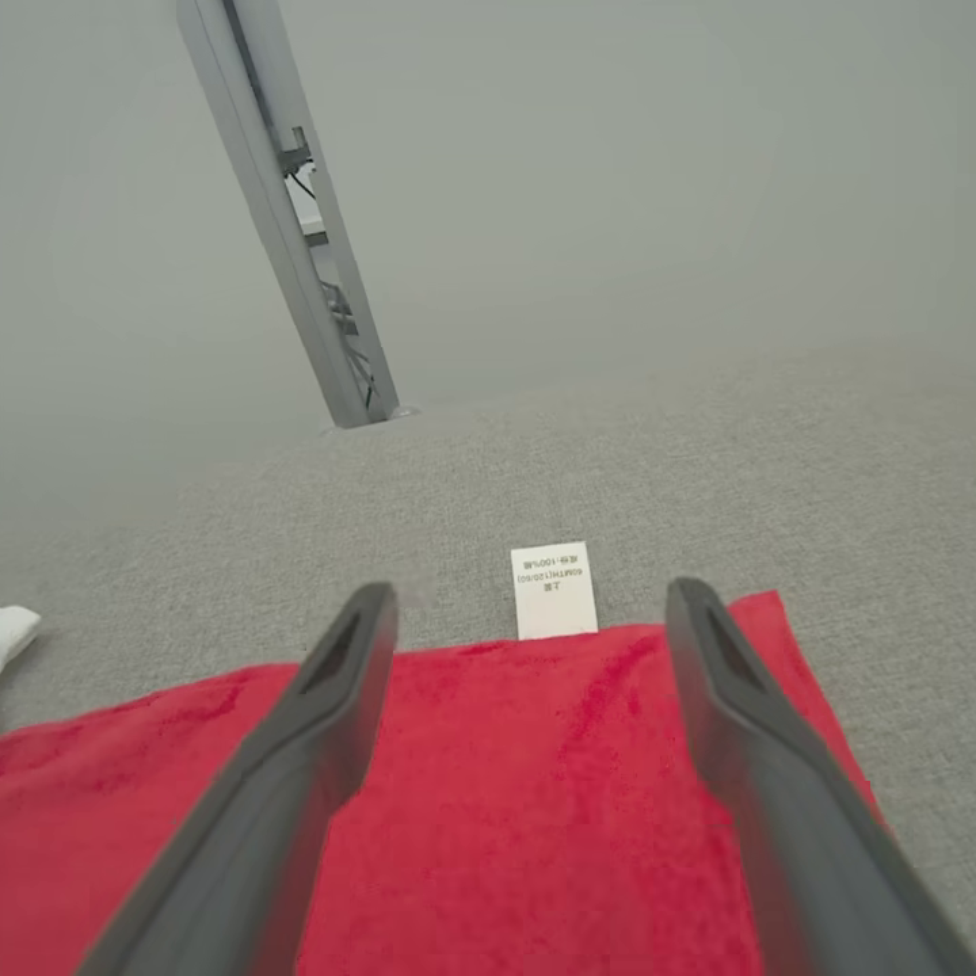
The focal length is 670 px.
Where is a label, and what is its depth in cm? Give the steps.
Position in the image: (553, 588)
Opposite edges: (548, 546), (558, 635)
Size in pixels = √((558 - 548)² + (635 - 546)²) = 90 px
Actual size ≈ 2.8 cm
Depth = focal length × actual size / size in pixels = 670 × 2.8 / 90 = 20.8 cm
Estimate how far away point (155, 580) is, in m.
0.28
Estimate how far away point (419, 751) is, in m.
0.17
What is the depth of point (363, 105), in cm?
53.1
